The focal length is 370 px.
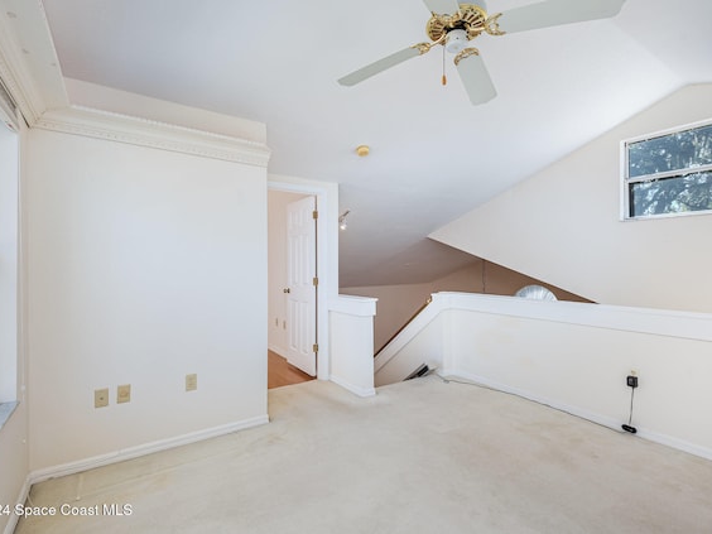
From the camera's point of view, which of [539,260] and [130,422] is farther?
[539,260]

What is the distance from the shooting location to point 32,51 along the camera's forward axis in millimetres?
1514

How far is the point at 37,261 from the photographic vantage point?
210 centimetres

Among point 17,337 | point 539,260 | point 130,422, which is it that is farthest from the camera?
point 539,260

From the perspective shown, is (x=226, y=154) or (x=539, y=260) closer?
(x=226, y=154)

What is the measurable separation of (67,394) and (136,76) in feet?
6.34

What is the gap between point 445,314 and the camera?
408 centimetres

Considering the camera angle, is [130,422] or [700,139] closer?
[130,422]

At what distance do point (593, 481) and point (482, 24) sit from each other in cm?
240

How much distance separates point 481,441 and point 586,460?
63 centimetres

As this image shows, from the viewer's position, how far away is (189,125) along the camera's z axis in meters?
2.63

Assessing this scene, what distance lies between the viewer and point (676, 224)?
3077mm

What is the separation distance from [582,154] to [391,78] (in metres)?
2.37

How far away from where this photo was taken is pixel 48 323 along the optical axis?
2.14 m

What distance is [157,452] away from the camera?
2.42m

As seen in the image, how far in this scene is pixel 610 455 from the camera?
2.33 metres

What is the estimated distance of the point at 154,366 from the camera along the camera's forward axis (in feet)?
7.96

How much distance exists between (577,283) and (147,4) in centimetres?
420

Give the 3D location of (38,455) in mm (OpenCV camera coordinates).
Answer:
(-1765, 1048, 2117)

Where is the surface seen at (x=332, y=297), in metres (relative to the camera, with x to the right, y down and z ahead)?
(-0.24, 0.32, 3.85)

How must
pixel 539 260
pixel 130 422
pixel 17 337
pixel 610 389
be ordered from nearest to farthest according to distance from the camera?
pixel 17 337, pixel 130 422, pixel 610 389, pixel 539 260

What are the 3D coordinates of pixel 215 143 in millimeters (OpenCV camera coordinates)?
(-972, -858, 2591)

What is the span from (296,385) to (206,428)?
3.82ft
